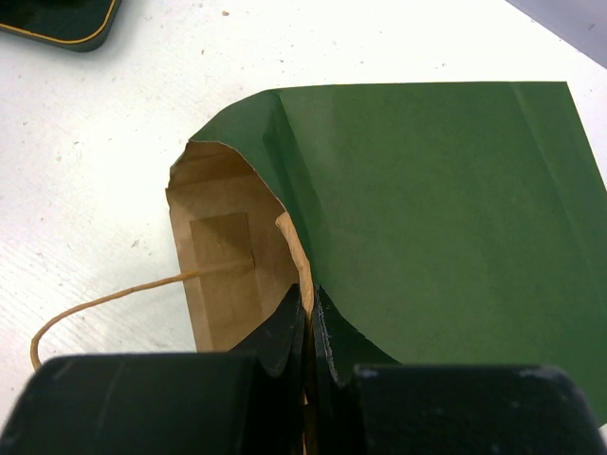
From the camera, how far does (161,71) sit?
1.099 ft

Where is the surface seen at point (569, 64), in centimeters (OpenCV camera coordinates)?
(28.3, -18.5, 40.4)

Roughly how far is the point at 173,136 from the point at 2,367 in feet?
0.723

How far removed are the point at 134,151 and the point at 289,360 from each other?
299mm

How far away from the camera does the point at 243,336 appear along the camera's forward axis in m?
0.274

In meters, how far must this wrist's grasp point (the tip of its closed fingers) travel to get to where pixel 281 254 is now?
0.130

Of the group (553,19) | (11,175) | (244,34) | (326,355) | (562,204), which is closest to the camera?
(326,355)

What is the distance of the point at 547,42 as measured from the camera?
405mm

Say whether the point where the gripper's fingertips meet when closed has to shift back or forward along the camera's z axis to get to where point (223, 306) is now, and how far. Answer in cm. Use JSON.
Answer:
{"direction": "forward", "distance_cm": 12.5}

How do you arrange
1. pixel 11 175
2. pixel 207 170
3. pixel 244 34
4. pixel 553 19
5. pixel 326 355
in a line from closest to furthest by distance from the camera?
pixel 326 355, pixel 207 170, pixel 11 175, pixel 244 34, pixel 553 19

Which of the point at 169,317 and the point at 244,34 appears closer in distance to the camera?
the point at 169,317

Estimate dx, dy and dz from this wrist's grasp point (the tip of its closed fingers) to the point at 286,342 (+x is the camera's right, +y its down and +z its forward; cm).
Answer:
(-0.4, 0.7, -6.3)

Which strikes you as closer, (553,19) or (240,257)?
(240,257)

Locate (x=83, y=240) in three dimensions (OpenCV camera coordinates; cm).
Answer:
(-18.3, 0.5, 29.8)

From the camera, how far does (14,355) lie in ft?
0.907

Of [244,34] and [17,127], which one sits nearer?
[17,127]

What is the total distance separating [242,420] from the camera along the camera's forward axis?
33 mm

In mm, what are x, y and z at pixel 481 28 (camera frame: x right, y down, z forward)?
(182, -219, 395)

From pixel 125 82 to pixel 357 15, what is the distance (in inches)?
9.21

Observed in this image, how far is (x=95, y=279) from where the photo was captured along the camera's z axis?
29.4cm

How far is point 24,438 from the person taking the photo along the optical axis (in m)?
0.029

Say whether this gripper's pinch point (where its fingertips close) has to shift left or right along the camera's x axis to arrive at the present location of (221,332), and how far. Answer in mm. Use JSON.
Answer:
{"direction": "left", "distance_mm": 64}

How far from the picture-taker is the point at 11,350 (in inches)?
10.90

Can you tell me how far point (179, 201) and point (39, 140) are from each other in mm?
151

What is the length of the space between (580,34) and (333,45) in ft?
0.920

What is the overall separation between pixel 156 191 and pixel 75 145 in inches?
3.11

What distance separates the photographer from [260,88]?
345mm
